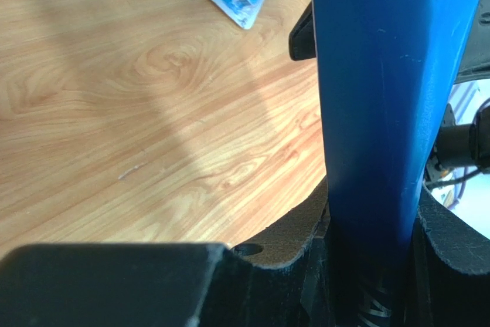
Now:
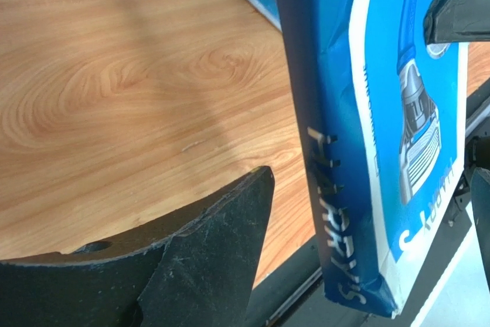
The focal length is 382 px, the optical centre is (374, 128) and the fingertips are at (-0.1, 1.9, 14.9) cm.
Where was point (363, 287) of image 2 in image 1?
out of view
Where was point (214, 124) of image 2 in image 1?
[157, 142]
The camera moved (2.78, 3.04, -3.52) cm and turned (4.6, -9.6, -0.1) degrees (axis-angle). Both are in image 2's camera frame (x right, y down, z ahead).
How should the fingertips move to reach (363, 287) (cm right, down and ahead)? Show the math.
Same point in image 1: out of view, so can't triangulate
Estimated depth ≈ 13.6 cm
Right of the camera = (x - centre x) · depth / focal length = (363 - 374) · 13.6 / 382 = -0.4 cm
Down from the camera = (y - centre y) · depth / focal length = (287 - 128) · 13.6 / 382 = 5.7 cm
From the fingertips = (right, down, depth) - fingertips = (-0.4, 5.7, 13.6) - (-0.1, 1.9, 14.9) = (-0.3, 3.8, -1.3) cm
Between the fingers? maybe
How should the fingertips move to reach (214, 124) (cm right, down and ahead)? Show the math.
Same point in image 1: (157, 142)
Lens distortion: small
Without the rotation = (157, 142) rotated by (-4.6, 9.6, 0.1) degrees = (234, 170)
Shift in y = 170 - 124 = 46 px
Pixels from centre = 170 - 128 = 42 px
Depth = (focal length · move down - pixels from centre · move ahead) / shift = (382 · 3.04 - 42 · (-3.52)) / 46 = (1161.28 - (-147.84)) / 46 = 1309.12 / 46 = 28.5 cm
Right of the camera = (x - centre x) · depth / focal length = (214 - 374) · 28.5 / 382 = -11.9 cm
Down from the camera = (y - centre y) · depth / focal length = (124 - 128) · 28.5 / 382 = -0.3 cm
From the fingertips = (right, down, depth) - fingertips = (-11.9, -0.3, 28.5) - (-0.1, 1.9, 14.9) = (-11.8, -2.2, 13.6) cm
Between the fingers? no
